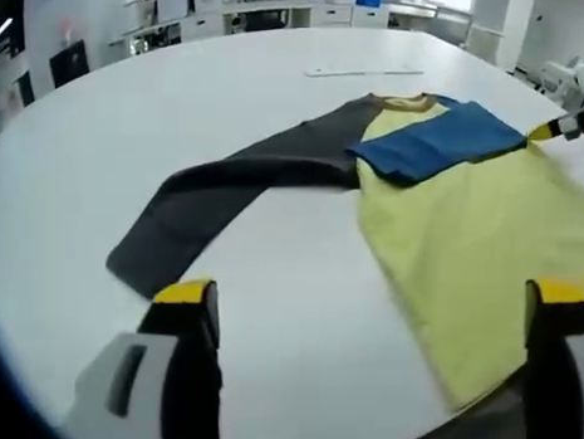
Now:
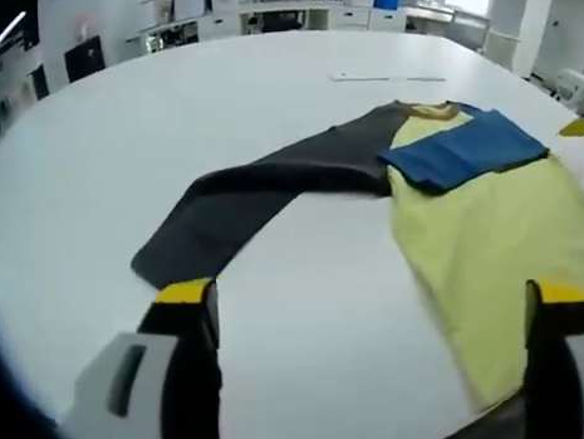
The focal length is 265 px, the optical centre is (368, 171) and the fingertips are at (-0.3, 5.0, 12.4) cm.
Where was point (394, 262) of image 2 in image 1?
[361, 254]
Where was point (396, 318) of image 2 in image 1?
[365, 314]
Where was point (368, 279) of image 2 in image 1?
[333, 273]
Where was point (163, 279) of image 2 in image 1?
[137, 277]
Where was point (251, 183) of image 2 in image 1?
[222, 178]
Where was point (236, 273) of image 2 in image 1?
[203, 269]
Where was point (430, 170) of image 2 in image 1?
[400, 162]
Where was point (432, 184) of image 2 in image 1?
[402, 175]
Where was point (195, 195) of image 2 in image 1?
[167, 192]
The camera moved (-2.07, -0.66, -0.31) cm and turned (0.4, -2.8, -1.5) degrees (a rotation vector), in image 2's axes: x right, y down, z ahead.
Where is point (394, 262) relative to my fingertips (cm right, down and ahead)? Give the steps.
Match in image 1: (361, 254)
Lens distortion: too large to triangulate
Depth: about 22.2 cm
Right of the camera: about 2.3 cm
Down from the camera: about 7.9 cm
Offset = (right, down, depth) - fingertips = (2.3, 7.9, 22.2) - (-0.3, 5.0, 12.4) = (2.6, 2.9, 9.8) cm
Between the fingers? no
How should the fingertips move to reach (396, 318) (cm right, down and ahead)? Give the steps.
Match in image 1: (365, 314)
Lens distortion: too large to triangulate
Depth: about 18.1 cm
Right of the camera: about 2.1 cm
Down from the camera: about 11.3 cm
Offset = (right, down, depth) - fingertips = (2.1, 11.3, 18.1) - (-0.3, 5.0, 12.4) = (2.4, 6.3, 5.7) cm
Between the fingers? no
